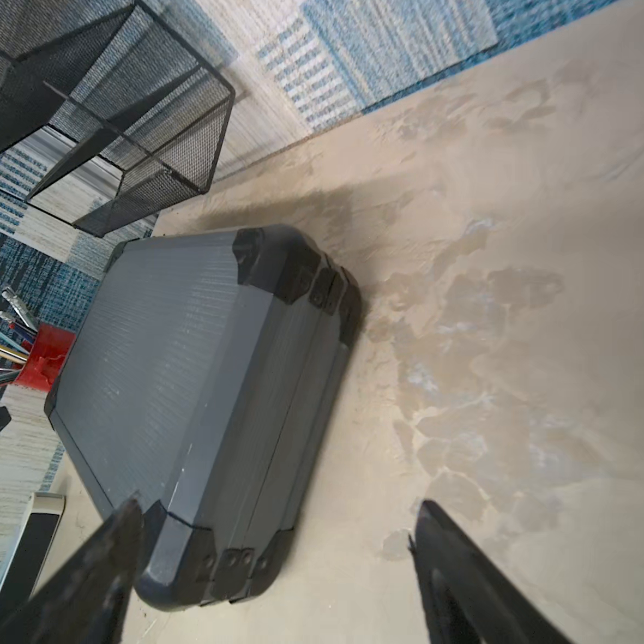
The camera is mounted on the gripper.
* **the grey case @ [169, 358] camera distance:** 0.270 m.
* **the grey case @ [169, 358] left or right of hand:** Left.
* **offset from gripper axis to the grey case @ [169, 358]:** Left: 0.083 m / down: 0.059 m.
